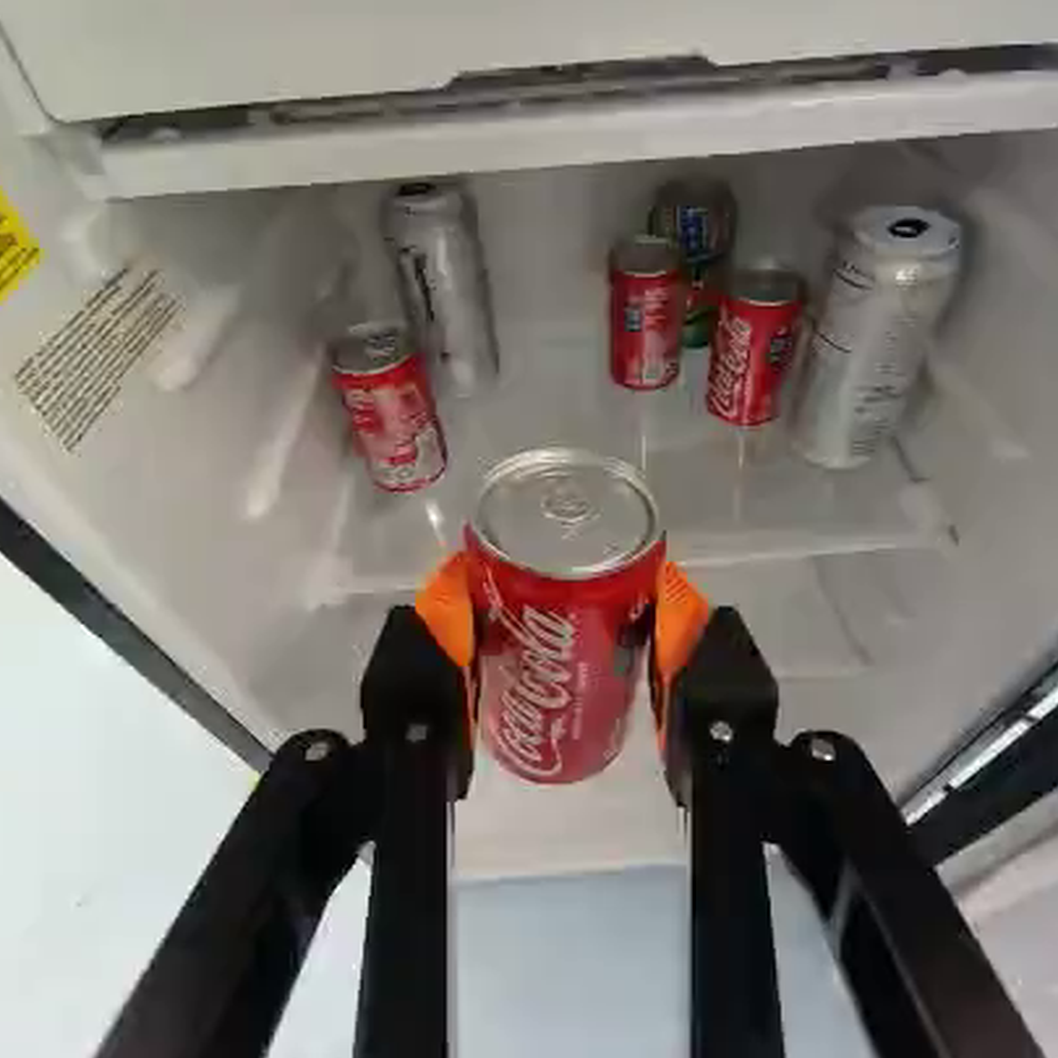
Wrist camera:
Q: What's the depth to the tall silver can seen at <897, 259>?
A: roughly 0.32 m
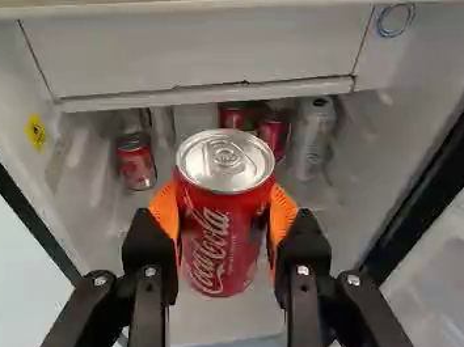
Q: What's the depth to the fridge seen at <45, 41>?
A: roughly 0.28 m
